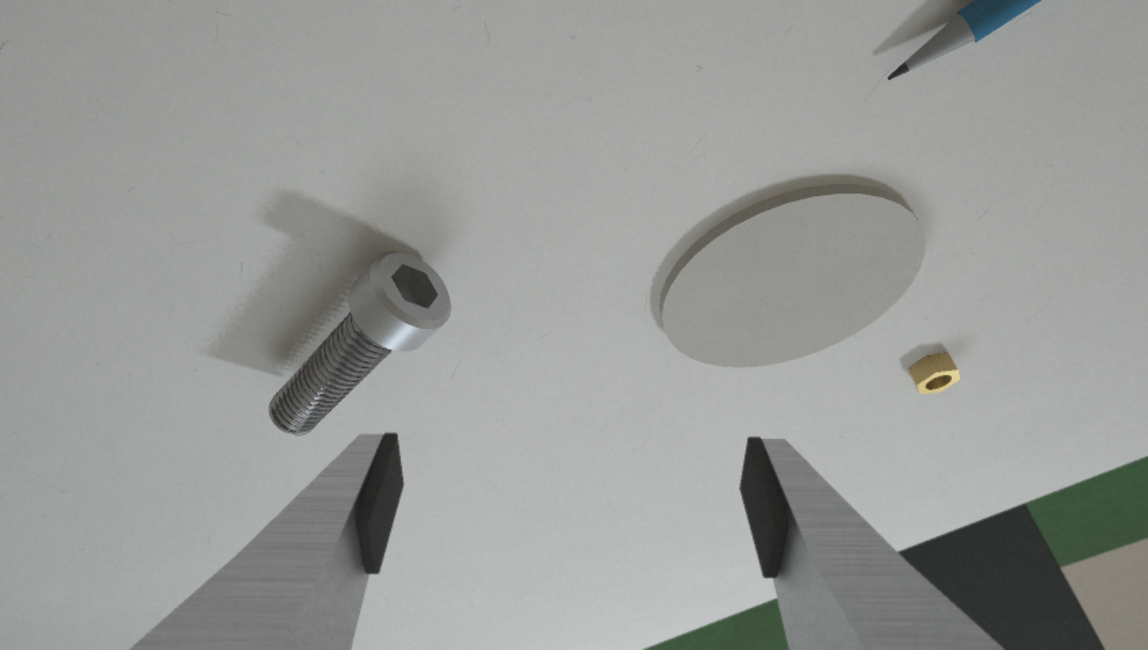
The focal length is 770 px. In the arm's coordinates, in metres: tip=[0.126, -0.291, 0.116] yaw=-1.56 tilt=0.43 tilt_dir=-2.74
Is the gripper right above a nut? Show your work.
Nut: at (934, 373)
Spot straight below the gripper: (517, 158)
Gap right in the picture ≈ 0.156 m
Gap up in the picture ≈ -0.122 m
Picture right, in the arm's axes = (cos(yaw), sin(yaw)) = (cos(-1.56), sin(-1.56)) = (0.011, -1.000)
Picture up, in the arm's axes = (-sin(yaw), cos(yaw)) = (1.000, 0.011)
Move = gap right * picture right + gap up * picture up = 0.156 * (0.011, -1.000) + (-0.122) * (1.000, 0.011) = (-0.120, -0.157) m
Goal = tip + move = (0.126, -0.291) + (-0.120, -0.157) = (0.006, -0.448) m
Distance to move = sqrt((-0.120)^2 + (-0.157)^2) = 0.198 m
Lined up (within 0.02 m)? 0.198 >= 0.02, so no
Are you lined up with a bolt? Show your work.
Bolt: at (364, 337)
Spot straight below the gripper: (517, 158)
Gap right in the picture ≈ -0.045 m
Gap up in the picture ≈ -0.042 m
Picture right, in the arm's axes = (cos(yaw), sin(yaw)) = (cos(-1.56), sin(-1.56)) = (0.011, -1.000)
Picture up, in the arm's axes = (-sin(yaw), cos(yaw)) = (1.000, 0.011)
Move = gap right * picture right + gap up * picture up = -0.045 * (0.011, -1.000) + (-0.042) * (1.000, 0.011) = (-0.042, 0.045) m
Goal = tip + move = (0.126, -0.291) + (-0.042, 0.045) = (0.084, -0.246) m
Distance to move = sqrt((-0.042)^2 + 0.045^2) = 0.062 m
Lined up (within 0.02 m)? 0.062 >= 0.02, so no
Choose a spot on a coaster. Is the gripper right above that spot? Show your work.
Coaster: at (791, 275)
Spot straight below the gripper: (517, 158)
Gap right in the picture ≈ 0.082 m
Gap up in the picture ≈ -0.055 m
Picture right, in the arm's axes = (cos(yaw), sin(yaw)) = (cos(-1.56), sin(-1.56)) = (0.011, -1.000)
Picture up, in the arm's axes = (-sin(yaw), cos(yaw)) = (1.000, 0.011)
Move = gap right * picture right + gap up * picture up = 0.082 * (0.011, -1.000) + (-0.055) * (1.000, 0.011) = (-0.054, -0.083) m
Goal = tip + move = (0.126, -0.291) + (-0.054, -0.083) = (0.072, -0.374) m
Distance to move = sqrt((-0.054)^2 + (-0.083)^2) = 0.099 m
Lined up (within 0.02 m)? 0.099 >= 0.02, so no
